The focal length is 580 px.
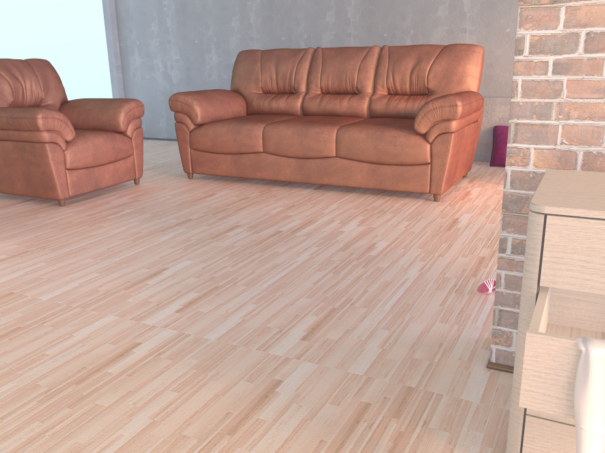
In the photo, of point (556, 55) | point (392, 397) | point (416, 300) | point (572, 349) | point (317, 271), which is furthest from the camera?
point (317, 271)

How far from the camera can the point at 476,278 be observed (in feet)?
7.82

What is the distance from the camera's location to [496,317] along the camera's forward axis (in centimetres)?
165

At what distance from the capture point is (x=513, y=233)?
1572mm

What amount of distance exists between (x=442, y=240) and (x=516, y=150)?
141 centimetres

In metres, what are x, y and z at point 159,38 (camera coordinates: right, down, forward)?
(-1.57, -2.07, 6.35)

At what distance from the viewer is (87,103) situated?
426 cm

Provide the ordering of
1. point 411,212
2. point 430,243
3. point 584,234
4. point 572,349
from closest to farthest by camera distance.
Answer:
1. point 572,349
2. point 584,234
3. point 430,243
4. point 411,212

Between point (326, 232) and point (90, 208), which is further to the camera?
point (90, 208)

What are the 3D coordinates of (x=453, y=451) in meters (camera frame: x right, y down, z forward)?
(0.35, 0.52, 1.35)

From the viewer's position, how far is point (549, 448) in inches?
47.4

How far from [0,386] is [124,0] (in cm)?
573

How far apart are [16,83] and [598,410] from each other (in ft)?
13.6

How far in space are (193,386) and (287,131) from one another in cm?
257

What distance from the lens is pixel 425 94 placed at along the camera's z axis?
4203mm

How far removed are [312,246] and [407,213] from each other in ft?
2.65

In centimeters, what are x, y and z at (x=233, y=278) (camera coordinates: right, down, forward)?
(-29, 22, 243)

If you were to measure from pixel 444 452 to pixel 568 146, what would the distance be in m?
0.81

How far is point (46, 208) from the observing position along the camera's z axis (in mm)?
3655

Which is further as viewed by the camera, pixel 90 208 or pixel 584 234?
pixel 90 208

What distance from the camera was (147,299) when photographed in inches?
88.1

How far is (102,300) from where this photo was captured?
224 cm

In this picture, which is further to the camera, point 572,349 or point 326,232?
point 326,232
